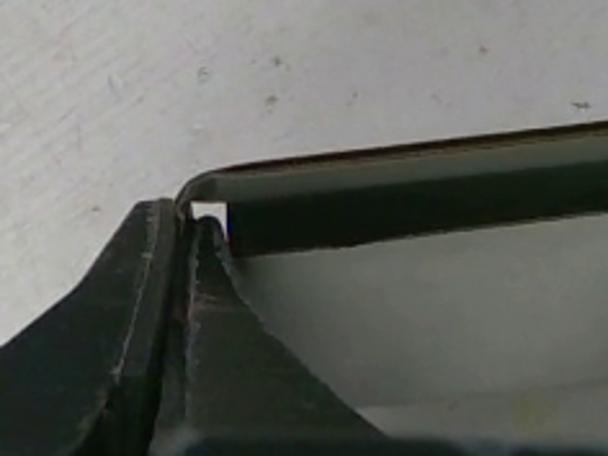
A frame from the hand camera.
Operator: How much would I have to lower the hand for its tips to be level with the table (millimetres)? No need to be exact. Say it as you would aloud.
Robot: eighty-six millimetres
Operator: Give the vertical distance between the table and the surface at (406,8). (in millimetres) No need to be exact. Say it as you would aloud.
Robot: zero millimetres
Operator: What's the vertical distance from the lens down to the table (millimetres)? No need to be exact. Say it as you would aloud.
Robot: two hundred thirty-two millimetres
